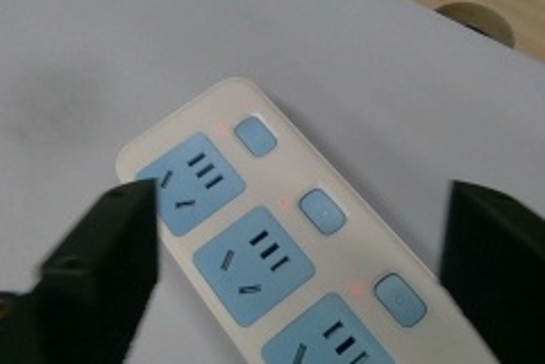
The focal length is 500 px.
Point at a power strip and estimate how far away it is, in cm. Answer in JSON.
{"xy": [364, 351], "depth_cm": 16.4}
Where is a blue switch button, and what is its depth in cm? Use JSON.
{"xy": [398, 294], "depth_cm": 17.1}
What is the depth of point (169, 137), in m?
0.20
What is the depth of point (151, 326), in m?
0.20
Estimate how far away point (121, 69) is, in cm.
25.7
